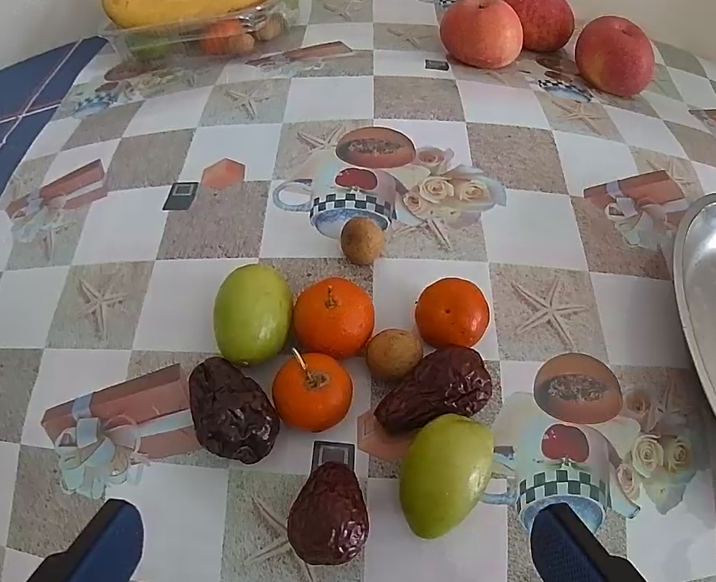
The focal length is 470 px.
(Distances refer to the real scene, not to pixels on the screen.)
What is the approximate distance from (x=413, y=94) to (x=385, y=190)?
107 mm

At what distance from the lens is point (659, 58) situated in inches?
16.33

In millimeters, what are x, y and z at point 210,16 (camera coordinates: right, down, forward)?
(-125, -252, 355)

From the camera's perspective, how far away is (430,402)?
199 millimetres

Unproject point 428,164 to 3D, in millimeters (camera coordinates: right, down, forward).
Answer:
(48, -87, 309)

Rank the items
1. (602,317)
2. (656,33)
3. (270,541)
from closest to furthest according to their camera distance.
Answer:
(270,541)
(602,317)
(656,33)

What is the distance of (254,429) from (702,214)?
311mm

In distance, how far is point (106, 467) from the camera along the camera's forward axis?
0.204 metres

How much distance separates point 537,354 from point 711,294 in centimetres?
15.3

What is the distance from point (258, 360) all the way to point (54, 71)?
0.498 m

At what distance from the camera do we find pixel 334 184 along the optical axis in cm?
29.9

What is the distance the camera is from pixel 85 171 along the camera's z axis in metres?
0.319

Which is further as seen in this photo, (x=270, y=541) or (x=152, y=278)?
(x=152, y=278)

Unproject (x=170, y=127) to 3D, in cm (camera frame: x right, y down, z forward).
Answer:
(-14.6, -13.5, 33.8)

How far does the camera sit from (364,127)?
32.6 cm

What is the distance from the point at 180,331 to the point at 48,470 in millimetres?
111

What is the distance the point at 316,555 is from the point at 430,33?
1.500ft

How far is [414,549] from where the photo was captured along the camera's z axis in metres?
0.185

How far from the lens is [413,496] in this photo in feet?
0.565

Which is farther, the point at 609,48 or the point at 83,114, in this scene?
the point at 83,114

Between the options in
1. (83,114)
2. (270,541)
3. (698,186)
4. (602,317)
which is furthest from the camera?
(83,114)

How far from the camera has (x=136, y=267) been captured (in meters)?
0.270

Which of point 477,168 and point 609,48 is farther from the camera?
point 609,48
